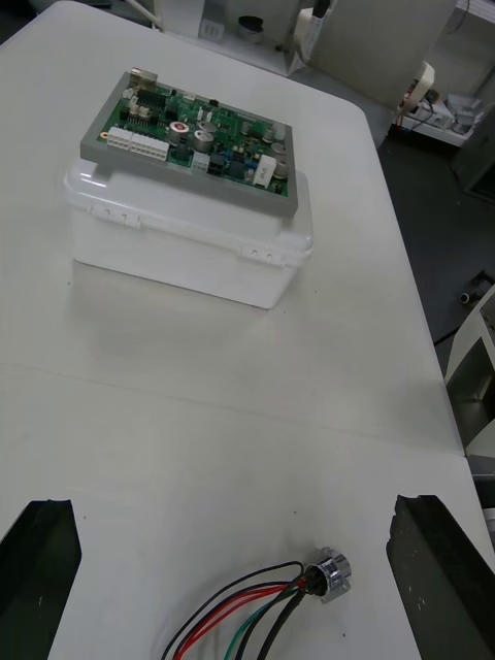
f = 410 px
What's the depth of the spot at pixel (85, 246) in this frame (cm)? Reply in plain English.
Roughly 41.9 cm.
What's the depth of the spot at pixel (454, 248) in this frame (cm)? Reply in plain English.
Roughly 214.0 cm.
What's the depth of the spot at pixel (166, 529) in this frame (cm)? Reply in plain English.
Roughly 32.2 cm.
